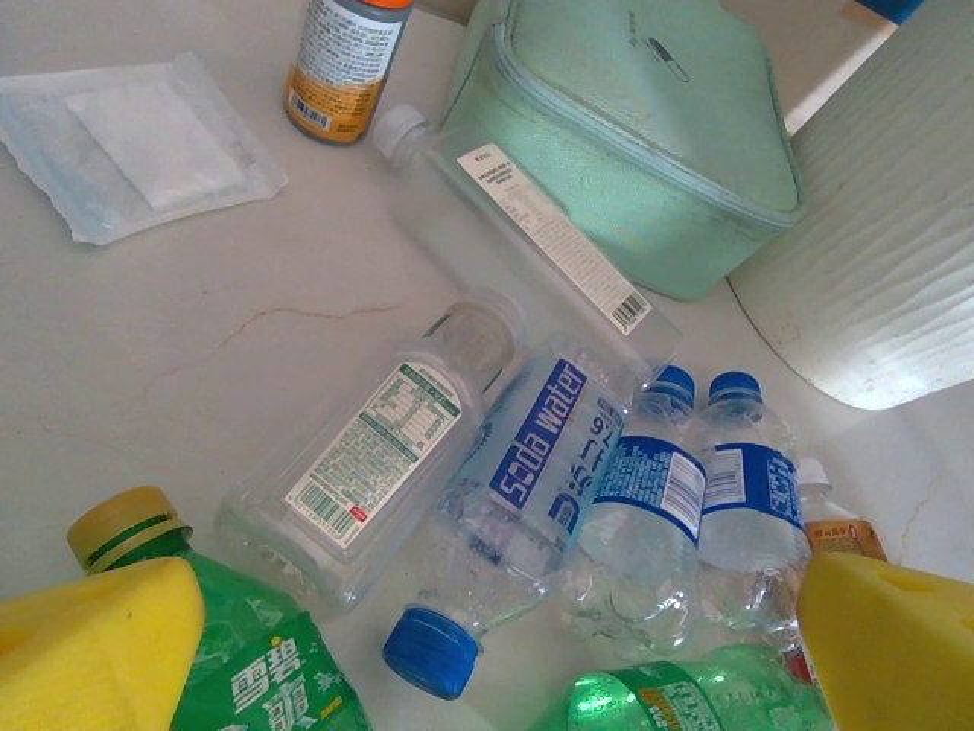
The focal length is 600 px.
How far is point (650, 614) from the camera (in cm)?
23.9
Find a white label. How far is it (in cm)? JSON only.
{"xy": [536, 213], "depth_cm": 31.2}
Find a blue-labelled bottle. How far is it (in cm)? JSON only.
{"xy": [502, 529], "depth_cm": 22.3}
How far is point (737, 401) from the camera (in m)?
0.35
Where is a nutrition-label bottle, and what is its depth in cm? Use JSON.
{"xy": [350, 38], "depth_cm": 29.4}
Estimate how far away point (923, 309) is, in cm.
36.8
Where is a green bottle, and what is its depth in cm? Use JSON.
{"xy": [265, 673], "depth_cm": 16.6}
